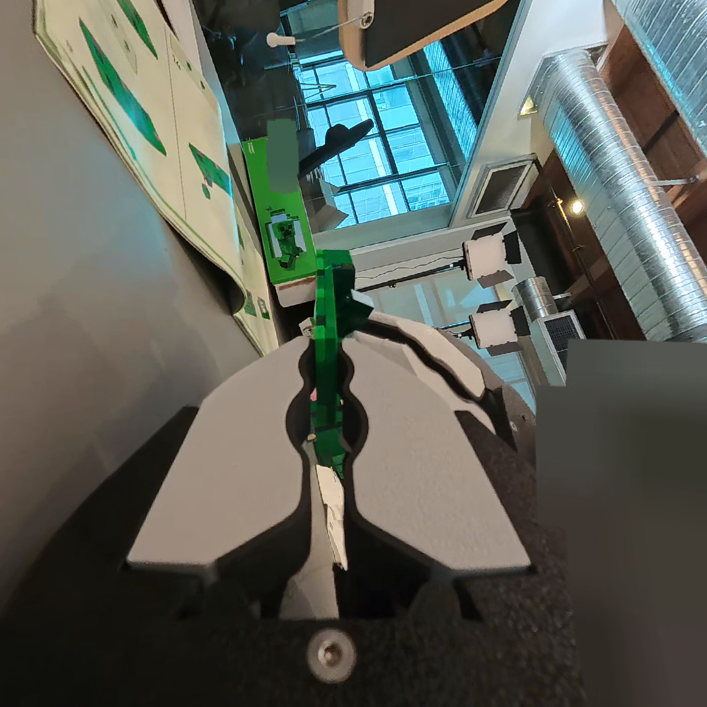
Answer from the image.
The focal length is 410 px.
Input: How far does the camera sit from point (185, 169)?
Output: Maybe 0.23 meters.
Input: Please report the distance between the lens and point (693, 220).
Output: 3.13 meters, roughly.
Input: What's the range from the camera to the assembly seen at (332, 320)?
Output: Looks like 0.13 meters.
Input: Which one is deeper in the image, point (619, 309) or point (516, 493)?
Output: That would be point (619, 309).
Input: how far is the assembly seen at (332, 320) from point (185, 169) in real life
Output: About 0.17 meters, straight-line.
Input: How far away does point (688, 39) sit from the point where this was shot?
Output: Around 2.24 meters.
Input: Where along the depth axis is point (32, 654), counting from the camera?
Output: Looks like 0.05 meters.
